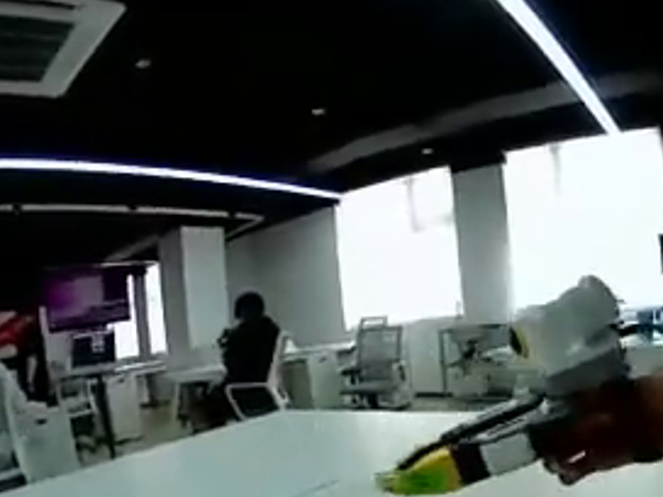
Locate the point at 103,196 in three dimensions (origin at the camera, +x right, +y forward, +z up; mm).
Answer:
(-2667, 5603, 725)

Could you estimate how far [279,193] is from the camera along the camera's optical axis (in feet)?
21.209

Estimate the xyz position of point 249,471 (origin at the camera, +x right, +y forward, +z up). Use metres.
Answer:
(-0.151, 0.809, -0.362)

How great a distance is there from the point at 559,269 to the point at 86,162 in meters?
4.520

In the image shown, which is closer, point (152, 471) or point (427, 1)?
point (152, 471)

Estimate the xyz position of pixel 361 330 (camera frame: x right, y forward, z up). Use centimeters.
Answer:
(28.0, 471.2, -74.9)

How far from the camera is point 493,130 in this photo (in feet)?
16.454

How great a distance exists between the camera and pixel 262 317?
3762 mm

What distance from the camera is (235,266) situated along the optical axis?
7.517m

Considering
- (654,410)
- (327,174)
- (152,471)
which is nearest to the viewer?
(654,410)

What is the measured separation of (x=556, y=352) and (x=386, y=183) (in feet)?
19.719

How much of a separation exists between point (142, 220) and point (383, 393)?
13.665ft

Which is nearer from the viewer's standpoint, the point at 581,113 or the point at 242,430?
the point at 242,430

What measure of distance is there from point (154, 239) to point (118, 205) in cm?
121.9

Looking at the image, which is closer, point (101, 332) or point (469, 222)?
point (101, 332)

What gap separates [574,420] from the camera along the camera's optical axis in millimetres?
299

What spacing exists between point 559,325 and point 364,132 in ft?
16.303

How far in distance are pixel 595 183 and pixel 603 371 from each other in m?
4.938

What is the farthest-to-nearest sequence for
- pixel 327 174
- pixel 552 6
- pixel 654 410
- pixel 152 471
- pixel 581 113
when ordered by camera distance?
pixel 327 174 > pixel 581 113 > pixel 552 6 > pixel 152 471 > pixel 654 410

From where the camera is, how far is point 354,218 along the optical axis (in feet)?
21.205

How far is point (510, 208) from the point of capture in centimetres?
514.4

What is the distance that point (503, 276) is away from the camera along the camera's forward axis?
5.098 metres

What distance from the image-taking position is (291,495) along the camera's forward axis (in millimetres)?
653
